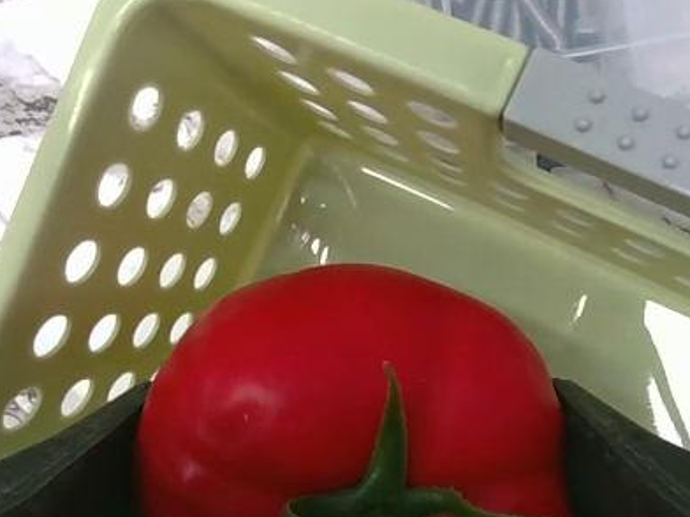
> Which is more close to camera, point (87, 138) or point (558, 354)?
1: point (87, 138)
2: point (558, 354)
1
> Which is the more distant of point (608, 173) and point (518, 176)?
1: point (518, 176)
2: point (608, 173)
1
> Would you say point (476, 503) lies more than 2 inches from where the camera is?
1: No
2: Yes
2
> Is the distance from the camera to point (81, 296) greater than the distance to point (66, 482)?
1: Yes
2: No
1
> How far do you reckon point (608, 173) is from point (476, 503), in inches? A rough figure will do.
2 inches
